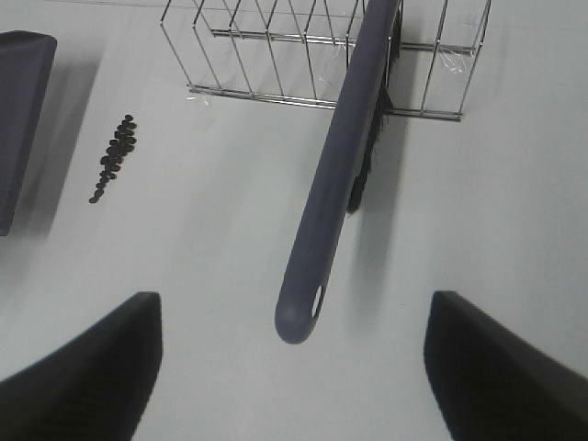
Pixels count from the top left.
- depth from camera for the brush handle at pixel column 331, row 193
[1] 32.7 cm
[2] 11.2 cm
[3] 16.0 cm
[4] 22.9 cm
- 1
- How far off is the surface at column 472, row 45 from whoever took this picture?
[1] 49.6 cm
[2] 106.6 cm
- 1
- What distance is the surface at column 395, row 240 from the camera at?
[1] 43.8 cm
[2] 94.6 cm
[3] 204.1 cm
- 1
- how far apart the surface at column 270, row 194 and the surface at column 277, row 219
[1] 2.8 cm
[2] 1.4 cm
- 1
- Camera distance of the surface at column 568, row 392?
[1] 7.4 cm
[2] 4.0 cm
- 1
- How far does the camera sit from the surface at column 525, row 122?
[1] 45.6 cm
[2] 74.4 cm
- 1
